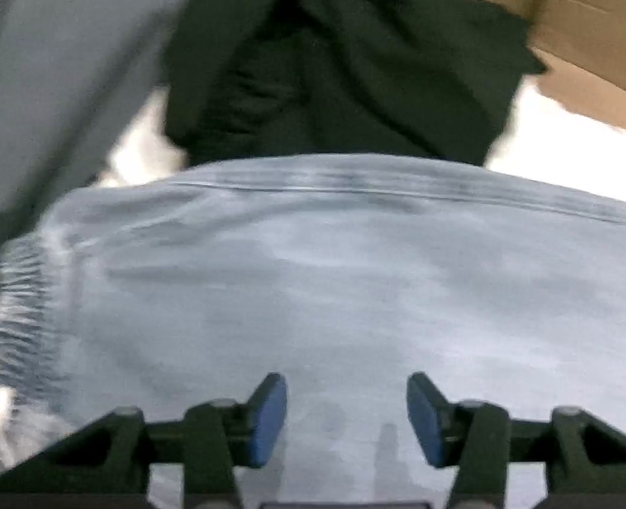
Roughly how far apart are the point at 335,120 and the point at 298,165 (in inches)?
1.51

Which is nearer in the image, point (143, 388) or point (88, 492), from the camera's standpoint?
point (88, 492)

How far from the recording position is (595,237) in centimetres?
24.8

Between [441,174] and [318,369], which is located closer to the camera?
[318,369]

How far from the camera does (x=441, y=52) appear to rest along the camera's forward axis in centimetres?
25.6

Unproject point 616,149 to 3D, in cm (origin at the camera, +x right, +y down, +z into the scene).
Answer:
(26.0, -9.7, 31.3)

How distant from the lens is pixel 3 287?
0.24 metres

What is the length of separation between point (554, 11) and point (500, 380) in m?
0.47

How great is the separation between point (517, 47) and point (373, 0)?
0.11m

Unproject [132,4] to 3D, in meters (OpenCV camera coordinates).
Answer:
(-0.132, -0.181, 0.264)

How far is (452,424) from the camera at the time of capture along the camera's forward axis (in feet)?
0.33

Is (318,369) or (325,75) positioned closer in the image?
(318,369)

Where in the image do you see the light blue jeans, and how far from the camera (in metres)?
[379,277], 0.238 metres

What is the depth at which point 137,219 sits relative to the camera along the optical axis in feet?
0.88

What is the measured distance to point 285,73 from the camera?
0.28 m

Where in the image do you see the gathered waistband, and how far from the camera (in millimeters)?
[22,313], 237 millimeters

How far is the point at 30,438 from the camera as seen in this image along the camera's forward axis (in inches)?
7.79

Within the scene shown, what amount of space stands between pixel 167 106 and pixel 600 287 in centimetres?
30.9

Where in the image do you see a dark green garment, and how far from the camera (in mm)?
[338,81], 273 mm

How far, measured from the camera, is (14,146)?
24.4 cm
